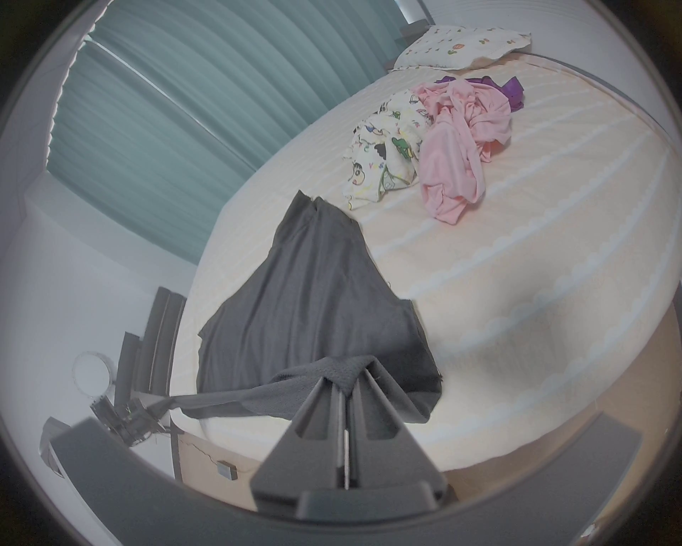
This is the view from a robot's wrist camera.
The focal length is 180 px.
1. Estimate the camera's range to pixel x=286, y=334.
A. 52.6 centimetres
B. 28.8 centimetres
B. 28.8 centimetres
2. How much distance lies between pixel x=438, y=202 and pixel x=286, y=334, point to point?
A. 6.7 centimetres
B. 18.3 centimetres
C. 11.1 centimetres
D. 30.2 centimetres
D. 30.2 centimetres
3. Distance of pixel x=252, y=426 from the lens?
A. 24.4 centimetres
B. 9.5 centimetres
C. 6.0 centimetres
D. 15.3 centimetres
A. 24.4 centimetres
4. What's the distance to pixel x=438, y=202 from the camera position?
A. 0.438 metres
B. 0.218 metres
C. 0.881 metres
B. 0.218 metres
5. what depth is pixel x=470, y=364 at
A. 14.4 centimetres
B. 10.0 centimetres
A. 14.4 centimetres
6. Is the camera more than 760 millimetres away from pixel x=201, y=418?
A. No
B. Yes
A. No
